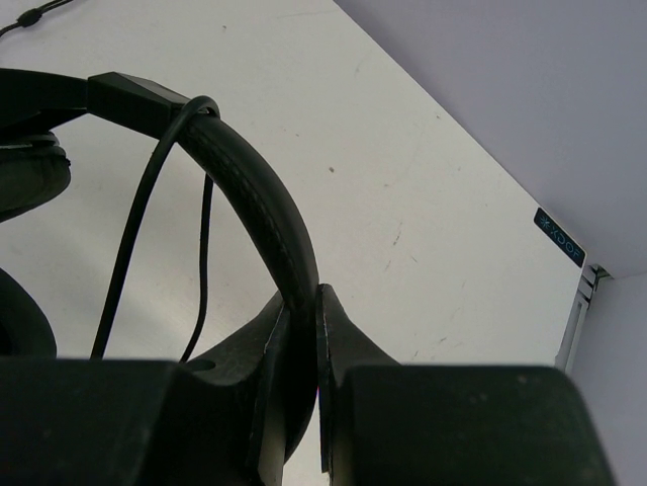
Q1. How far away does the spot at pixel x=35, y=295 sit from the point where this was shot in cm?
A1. around 31.2 cm

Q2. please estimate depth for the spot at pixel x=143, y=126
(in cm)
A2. around 10.4 cm

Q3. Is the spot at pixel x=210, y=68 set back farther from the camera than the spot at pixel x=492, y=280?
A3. no

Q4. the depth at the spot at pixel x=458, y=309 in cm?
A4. around 47.8 cm

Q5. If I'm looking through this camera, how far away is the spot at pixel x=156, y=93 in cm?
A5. around 10.3 cm

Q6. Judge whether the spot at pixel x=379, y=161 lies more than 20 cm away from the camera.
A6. yes

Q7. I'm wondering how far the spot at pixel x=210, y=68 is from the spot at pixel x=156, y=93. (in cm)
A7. around 37.6 cm

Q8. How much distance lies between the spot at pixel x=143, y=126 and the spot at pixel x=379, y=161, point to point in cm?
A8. around 41.4 cm

